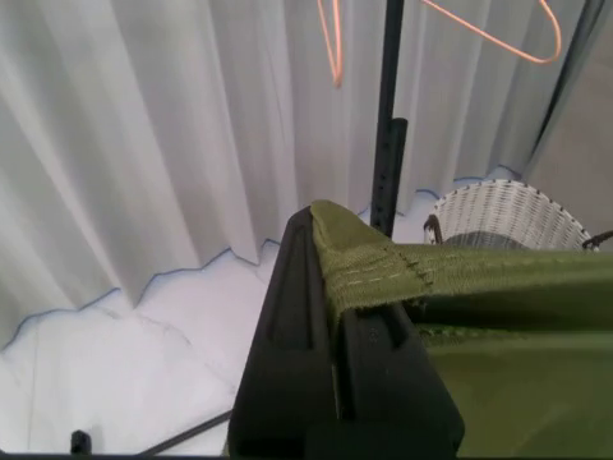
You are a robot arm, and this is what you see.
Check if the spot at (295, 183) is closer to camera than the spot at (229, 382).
no
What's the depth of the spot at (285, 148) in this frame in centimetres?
123 cm
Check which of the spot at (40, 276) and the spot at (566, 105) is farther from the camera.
the spot at (566, 105)
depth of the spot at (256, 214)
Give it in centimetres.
133 cm
